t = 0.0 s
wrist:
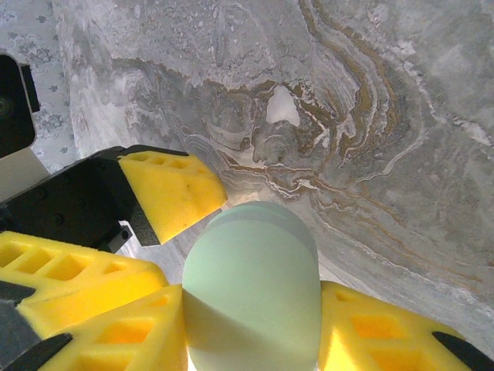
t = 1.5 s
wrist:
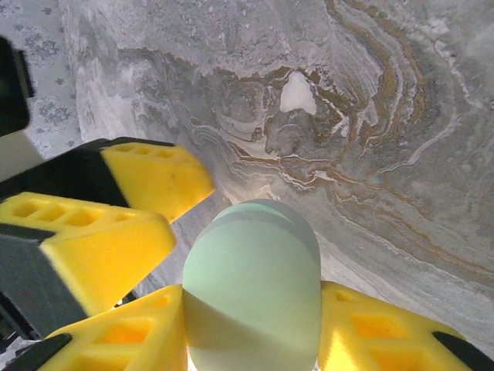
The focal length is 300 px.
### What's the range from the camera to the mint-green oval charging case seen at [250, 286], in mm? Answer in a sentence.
The mint-green oval charging case seen at [250, 286] lies at roughly 80 millimetres from the camera.

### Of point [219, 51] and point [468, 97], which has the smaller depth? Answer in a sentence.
In the comparison between point [219, 51] and point [468, 97], the closer to the camera is point [468, 97].

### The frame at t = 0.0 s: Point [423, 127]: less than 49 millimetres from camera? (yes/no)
No.

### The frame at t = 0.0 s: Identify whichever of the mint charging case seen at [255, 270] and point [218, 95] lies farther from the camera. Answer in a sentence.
Comparing the mint charging case seen at [255, 270] with point [218, 95], the object at greater depth is point [218, 95].

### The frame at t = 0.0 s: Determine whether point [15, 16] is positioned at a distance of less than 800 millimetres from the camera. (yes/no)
Yes.

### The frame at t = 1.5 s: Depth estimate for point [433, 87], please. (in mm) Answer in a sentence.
Along the camera's viewing axis, point [433, 87] is 90 millimetres out.

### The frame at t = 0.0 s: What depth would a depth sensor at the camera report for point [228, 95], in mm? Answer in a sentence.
From the lens, point [228, 95] is about 169 millimetres away.

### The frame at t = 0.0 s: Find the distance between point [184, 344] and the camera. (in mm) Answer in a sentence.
The depth at point [184, 344] is 80 millimetres.

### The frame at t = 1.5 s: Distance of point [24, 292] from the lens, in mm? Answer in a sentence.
Point [24, 292] has a depth from the camera of 105 millimetres.

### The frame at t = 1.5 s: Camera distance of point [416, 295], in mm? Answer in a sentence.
From where the picture was taken, point [416, 295] is about 107 millimetres away.

